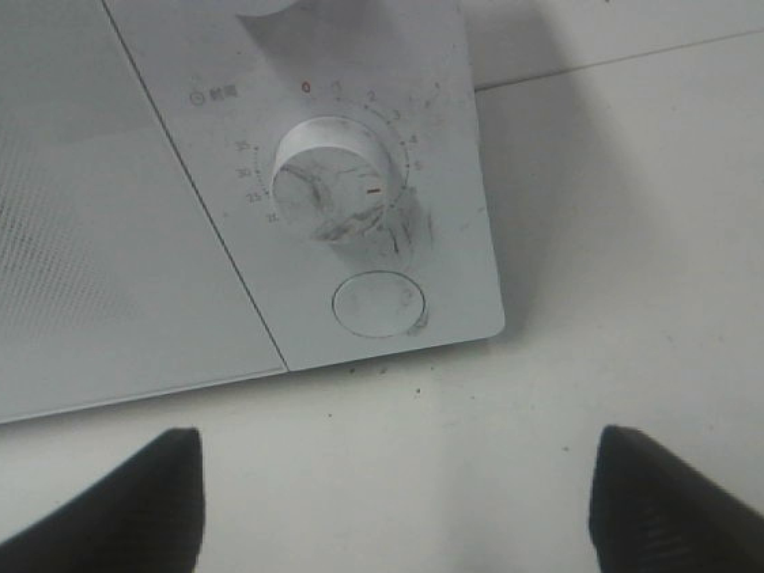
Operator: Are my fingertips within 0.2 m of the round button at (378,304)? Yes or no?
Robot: yes
